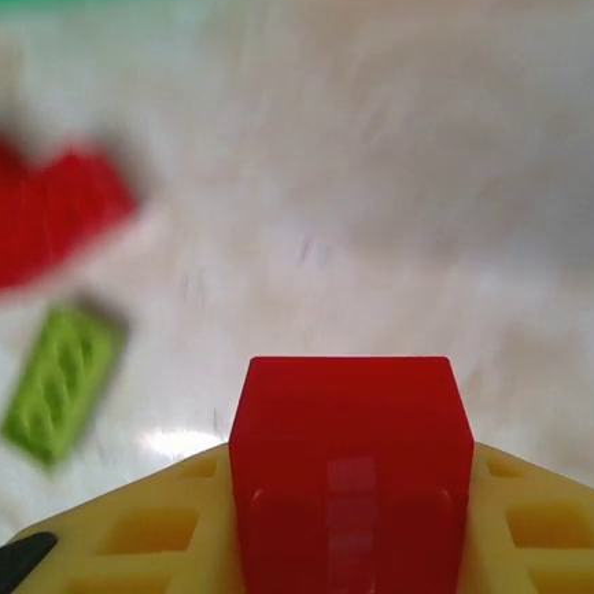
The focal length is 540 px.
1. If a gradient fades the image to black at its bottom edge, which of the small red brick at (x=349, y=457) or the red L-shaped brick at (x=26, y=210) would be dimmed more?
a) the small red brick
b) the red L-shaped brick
a
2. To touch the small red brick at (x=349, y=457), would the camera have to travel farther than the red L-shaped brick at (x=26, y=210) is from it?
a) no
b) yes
a
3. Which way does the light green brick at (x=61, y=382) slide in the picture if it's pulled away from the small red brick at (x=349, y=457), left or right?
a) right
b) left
b
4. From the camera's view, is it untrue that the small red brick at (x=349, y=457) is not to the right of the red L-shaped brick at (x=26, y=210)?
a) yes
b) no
a
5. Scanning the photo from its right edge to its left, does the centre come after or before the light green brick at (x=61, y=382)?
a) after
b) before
b
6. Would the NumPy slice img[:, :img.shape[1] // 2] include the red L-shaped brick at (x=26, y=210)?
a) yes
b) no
a
